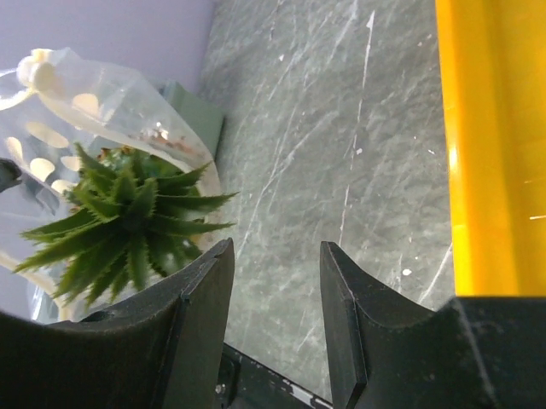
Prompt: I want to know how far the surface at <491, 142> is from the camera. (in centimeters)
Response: 26.1

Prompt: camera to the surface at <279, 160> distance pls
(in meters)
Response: 0.514

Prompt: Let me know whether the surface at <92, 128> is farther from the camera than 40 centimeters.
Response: no

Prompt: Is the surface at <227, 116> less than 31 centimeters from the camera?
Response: no

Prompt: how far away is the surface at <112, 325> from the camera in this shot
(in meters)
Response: 0.067

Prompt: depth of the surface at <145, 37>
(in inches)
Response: 31.6

